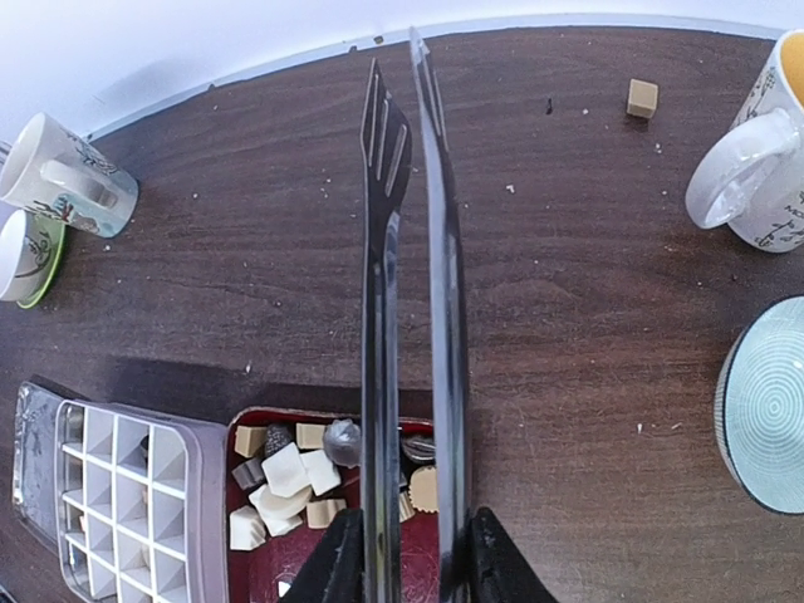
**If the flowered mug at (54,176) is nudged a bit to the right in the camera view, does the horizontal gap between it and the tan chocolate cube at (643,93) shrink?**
Yes.

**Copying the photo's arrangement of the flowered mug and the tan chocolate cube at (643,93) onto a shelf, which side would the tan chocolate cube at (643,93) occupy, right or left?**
Right.

